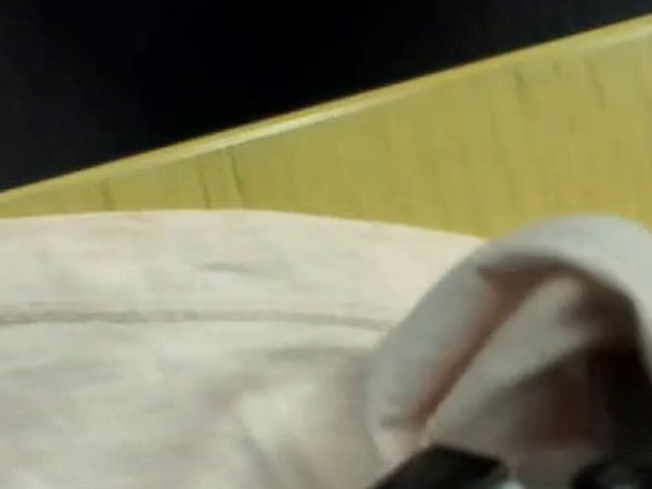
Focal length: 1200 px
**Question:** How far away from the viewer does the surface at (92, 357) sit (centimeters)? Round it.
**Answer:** About 23 cm from the camera.

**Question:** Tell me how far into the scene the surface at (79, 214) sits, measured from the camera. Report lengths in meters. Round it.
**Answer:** 0.24 m or so.

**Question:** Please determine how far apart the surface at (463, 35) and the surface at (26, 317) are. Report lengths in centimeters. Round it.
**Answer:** Somewhere around 76 cm.

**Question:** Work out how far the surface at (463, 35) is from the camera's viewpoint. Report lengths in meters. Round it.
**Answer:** I'd say 0.95 m.

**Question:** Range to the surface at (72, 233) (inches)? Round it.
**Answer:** Roughly 9 in.

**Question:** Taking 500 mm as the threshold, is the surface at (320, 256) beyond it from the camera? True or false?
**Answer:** false

